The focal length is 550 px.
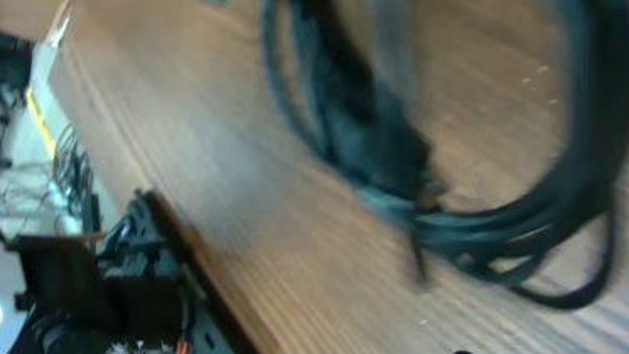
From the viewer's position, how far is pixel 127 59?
0.67 meters

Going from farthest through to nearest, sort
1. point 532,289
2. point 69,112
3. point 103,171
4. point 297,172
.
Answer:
point 69,112
point 103,171
point 297,172
point 532,289

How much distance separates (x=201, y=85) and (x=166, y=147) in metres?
0.08

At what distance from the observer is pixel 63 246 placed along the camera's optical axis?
1.285 feet

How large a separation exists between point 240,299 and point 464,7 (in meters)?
0.28

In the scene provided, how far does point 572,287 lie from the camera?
0.918ft

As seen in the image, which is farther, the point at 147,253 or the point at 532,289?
the point at 147,253

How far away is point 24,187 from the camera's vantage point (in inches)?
125.19

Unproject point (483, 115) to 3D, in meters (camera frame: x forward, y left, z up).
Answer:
(0.327, -0.100, 0.037)

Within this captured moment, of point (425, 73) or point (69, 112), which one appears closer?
point (425, 73)

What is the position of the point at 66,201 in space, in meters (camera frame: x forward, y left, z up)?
(2.852, 1.310, -0.129)

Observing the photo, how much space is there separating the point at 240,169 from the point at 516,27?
0.26 metres

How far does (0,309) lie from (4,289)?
0.01m

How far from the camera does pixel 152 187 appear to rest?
1.917 feet

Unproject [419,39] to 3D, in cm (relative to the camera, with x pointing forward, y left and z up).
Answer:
(36.6, -6.9, 9.2)

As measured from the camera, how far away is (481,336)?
1.016 feet

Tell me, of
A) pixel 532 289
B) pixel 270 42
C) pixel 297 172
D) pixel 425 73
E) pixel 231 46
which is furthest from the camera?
pixel 231 46

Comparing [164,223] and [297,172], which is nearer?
[297,172]

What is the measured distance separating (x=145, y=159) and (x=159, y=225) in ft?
0.35

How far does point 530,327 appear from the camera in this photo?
0.29 m

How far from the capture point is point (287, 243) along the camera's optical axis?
16.85 inches

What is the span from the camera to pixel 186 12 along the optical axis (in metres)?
0.58

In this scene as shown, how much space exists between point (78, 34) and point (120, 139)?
0.24 metres
